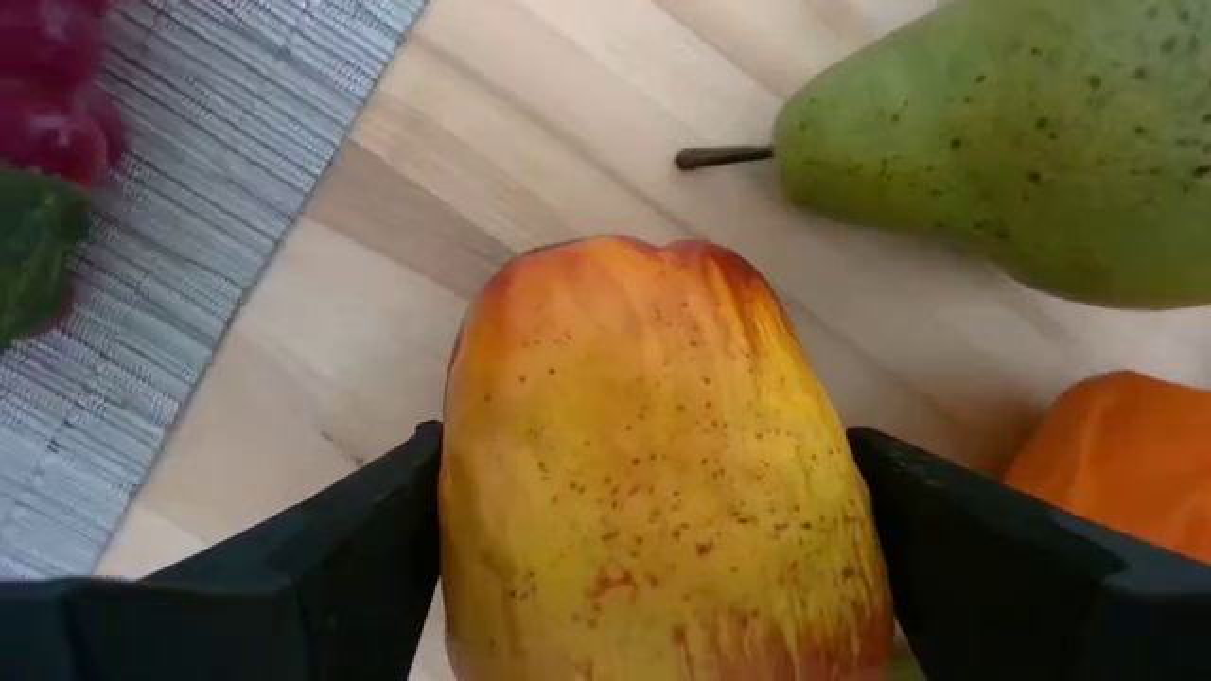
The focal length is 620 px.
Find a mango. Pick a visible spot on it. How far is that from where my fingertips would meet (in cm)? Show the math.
Where the fingertips would meet: pixel (659, 449), depth ≈ 10.9 cm
Mango: pixel (651, 454), depth ≈ 7.9 cm
Ahead = object depth − fingertip depth = 7.9 − 10.9 = -3.0 cm
Right of the fingertips ≈ -0.4 cm
Down from the fingertips ≈ -0.4 cm
Straight-line distance = √(ahead² + right² + down²) = √((-3.0)² + (-0.4)² + (-0.4)²) = 3.1 cm
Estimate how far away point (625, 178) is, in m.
0.139
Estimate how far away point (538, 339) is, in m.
0.086
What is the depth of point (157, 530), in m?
0.134
